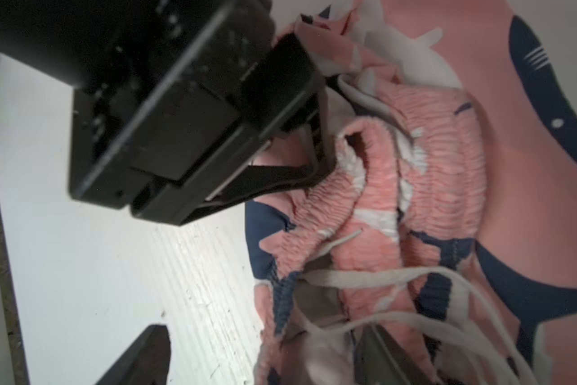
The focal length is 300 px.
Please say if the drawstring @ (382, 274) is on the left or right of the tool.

Right for the drawstring @ (382, 274).

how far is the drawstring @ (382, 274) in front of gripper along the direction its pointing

2.6 cm forward.

